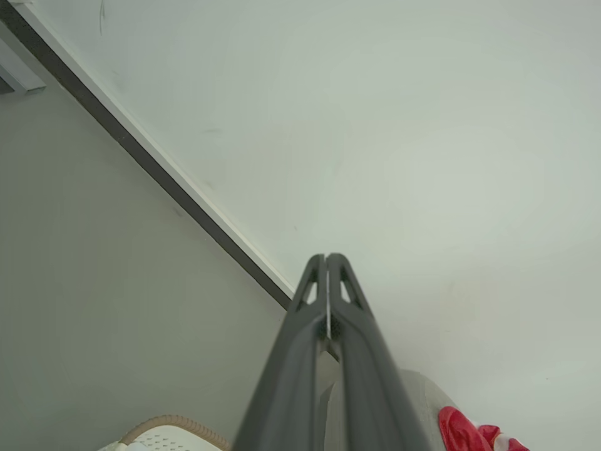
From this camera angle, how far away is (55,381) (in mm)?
411

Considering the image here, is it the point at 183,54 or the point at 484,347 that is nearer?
the point at 183,54

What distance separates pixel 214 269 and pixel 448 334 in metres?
0.674

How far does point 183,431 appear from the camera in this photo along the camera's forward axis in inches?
14.62

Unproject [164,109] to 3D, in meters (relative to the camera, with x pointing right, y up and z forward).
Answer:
(-0.269, 0.230, 0.629)

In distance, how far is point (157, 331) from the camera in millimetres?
560

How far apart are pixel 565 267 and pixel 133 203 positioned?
0.982 m

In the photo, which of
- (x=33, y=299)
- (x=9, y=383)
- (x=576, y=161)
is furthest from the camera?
(x=576, y=161)

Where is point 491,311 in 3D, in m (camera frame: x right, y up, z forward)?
(0.510, -0.230, 0.767)

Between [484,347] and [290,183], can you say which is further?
[484,347]

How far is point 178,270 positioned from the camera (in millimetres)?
661

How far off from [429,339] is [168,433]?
0.736m

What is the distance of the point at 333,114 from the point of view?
58.3cm

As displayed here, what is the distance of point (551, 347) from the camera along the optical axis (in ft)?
2.604

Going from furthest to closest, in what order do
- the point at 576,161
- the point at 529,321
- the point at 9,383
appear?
the point at 529,321 > the point at 576,161 > the point at 9,383

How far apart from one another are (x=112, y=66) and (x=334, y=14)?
1.403 ft

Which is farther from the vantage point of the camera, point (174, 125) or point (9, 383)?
point (174, 125)

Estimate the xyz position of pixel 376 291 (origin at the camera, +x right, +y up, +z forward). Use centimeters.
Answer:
(20.3, -17.6, 79.3)

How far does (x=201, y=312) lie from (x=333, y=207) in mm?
367

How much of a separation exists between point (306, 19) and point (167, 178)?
43.6cm

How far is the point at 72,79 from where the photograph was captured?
0.617 meters

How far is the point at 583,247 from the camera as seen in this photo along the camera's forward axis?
0.629m

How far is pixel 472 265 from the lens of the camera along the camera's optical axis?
705 millimetres
